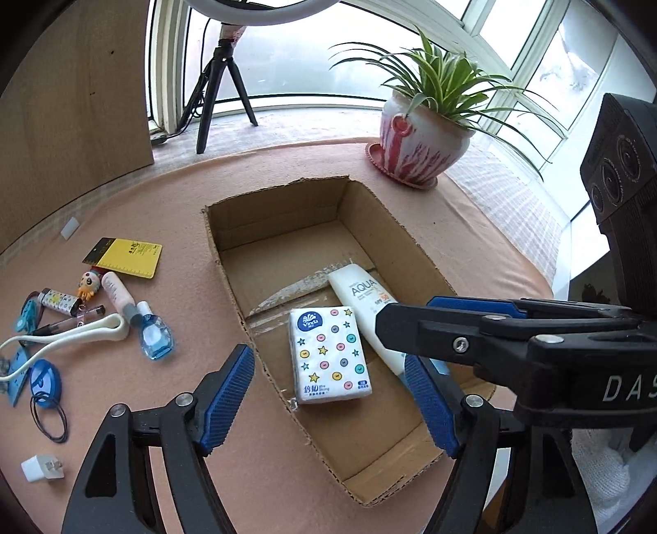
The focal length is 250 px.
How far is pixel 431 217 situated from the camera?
386 millimetres

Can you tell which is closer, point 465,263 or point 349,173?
point 465,263

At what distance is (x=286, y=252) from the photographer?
269 mm

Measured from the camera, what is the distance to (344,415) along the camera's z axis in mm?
194

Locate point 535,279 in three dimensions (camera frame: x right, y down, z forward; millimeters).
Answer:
(424, 3, 393)

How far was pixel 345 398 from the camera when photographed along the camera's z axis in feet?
0.568

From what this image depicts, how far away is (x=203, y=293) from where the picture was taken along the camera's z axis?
22.3 cm

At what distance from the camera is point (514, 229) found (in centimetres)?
48.0

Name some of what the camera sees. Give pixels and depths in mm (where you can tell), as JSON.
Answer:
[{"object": "white AQUA sunscreen tube", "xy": [361, 296], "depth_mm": 232}, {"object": "open cardboard box", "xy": [230, 263], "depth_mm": 245}, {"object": "white tissue pack", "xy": [325, 349], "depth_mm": 188}, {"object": "white massager", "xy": [74, 333]}, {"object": "potted plant", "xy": [419, 144], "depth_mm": 334}, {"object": "tripod", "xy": [213, 81], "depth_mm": 276}]

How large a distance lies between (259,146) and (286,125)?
0.115 meters

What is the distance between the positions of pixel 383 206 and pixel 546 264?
1.712ft

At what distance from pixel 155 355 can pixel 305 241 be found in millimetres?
196

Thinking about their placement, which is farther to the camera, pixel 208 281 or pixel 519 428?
pixel 208 281

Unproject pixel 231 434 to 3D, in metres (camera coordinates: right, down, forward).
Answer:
(-0.079, 0.125, 0.164)

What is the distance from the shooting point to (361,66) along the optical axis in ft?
1.694

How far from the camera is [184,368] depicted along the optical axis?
18.2cm

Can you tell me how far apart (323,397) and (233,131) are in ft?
1.538

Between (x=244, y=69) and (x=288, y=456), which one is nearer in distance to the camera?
(x=288, y=456)
